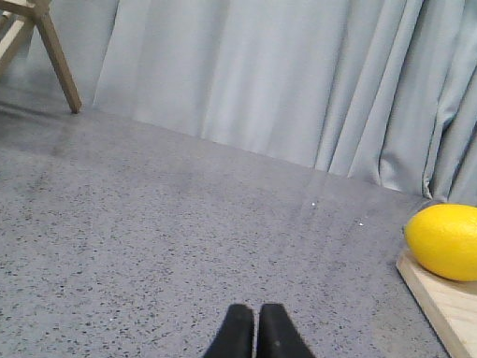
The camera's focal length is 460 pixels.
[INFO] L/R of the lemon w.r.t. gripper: right
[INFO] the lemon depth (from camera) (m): 0.388
